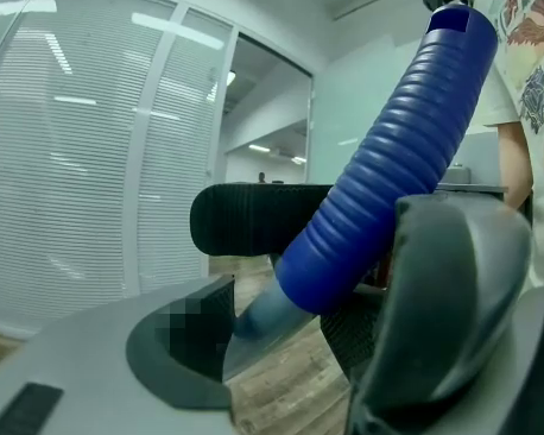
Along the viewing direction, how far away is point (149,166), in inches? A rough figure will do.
36in
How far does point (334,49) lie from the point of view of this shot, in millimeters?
1659mm
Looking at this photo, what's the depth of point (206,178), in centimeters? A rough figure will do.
114cm
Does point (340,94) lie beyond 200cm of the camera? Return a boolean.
false
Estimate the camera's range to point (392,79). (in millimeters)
923mm
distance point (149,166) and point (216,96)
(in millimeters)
668mm
